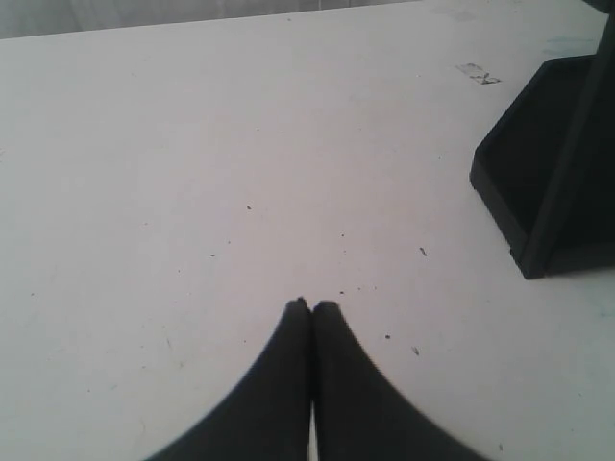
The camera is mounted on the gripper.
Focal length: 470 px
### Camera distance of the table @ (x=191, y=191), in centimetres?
About 41.1 centimetres.

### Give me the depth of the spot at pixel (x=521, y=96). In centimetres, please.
About 45.4 centimetres.

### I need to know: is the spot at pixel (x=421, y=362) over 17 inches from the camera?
Nope.

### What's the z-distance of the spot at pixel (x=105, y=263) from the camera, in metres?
About 0.351 metres.

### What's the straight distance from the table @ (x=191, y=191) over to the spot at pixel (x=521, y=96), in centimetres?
About 32.1 centimetres.

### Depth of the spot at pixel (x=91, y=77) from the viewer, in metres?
About 0.596 metres.

